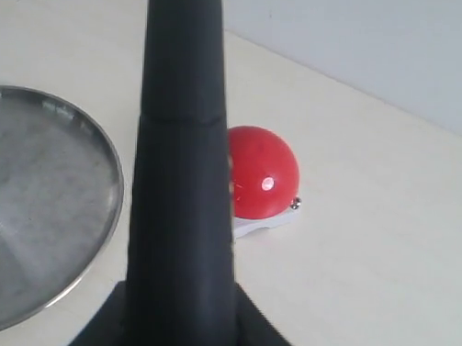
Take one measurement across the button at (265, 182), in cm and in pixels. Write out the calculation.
Physical size ≈ 7.7 cm
Edges: (261, 128), (269, 217)
Size in pixels = √((269 - 261)² + (217 - 128)²) = 89 px
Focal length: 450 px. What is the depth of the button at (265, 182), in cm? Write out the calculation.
Distance = focal length · physical size / size in pixels = 450 · 7.7 / 89 = 38.9 cm
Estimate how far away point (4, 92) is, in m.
0.47
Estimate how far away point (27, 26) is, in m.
0.55
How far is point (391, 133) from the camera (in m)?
0.49
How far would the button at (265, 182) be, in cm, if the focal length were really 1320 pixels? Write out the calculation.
Distance = focal length · physical size / size in pixels = 1320 · 7.7 / 89 = 114.2 cm
